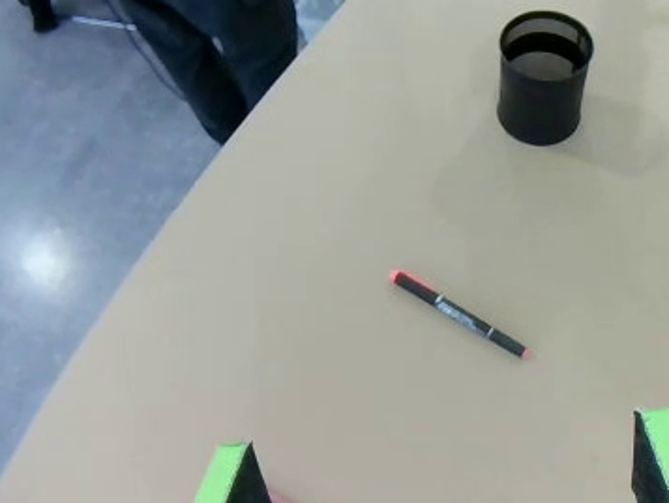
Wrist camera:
- farther from viewpoint point column 300, row 149 vs point column 75, row 316: Point column 75, row 316.
- nearer to lens (point column 190, row 366 / point column 6, row 130): Point column 190, row 366.
- camera range to point column 220, row 34: 1.25 m.
- distance camera to point column 29, row 293: 1.81 m.
